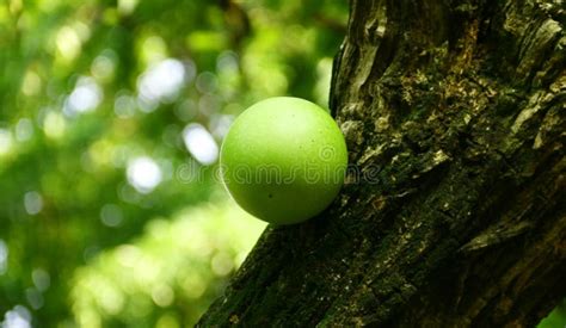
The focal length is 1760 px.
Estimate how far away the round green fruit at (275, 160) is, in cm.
160.5
